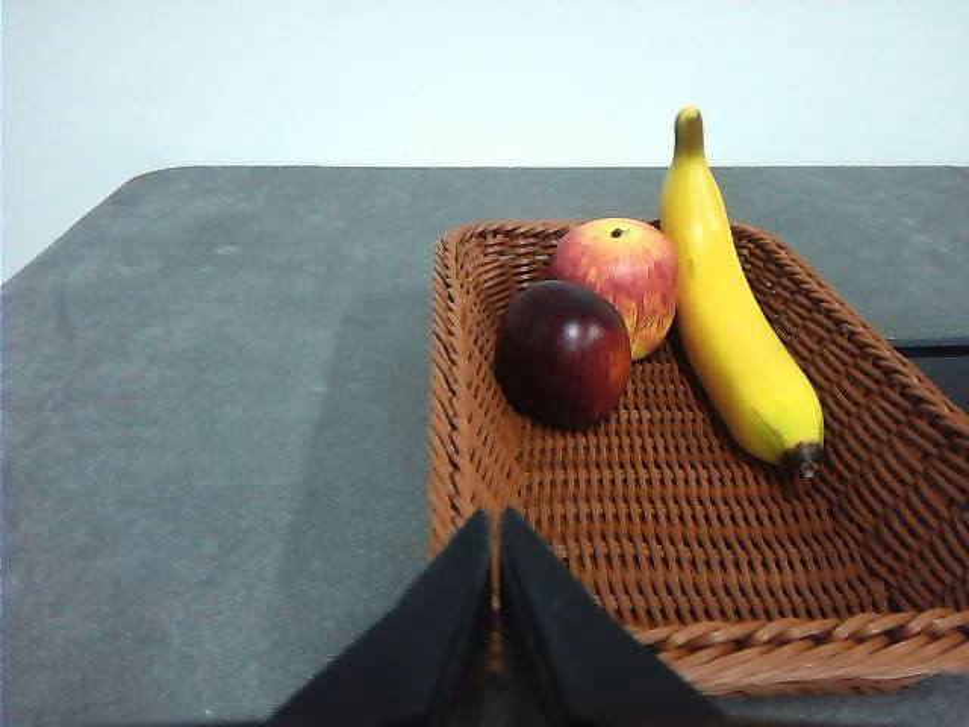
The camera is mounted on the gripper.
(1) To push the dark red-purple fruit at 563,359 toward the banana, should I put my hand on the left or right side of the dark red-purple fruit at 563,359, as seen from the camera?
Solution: left
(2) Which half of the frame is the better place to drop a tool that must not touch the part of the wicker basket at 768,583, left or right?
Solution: left
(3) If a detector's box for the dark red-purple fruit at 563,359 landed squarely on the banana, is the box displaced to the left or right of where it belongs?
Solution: right
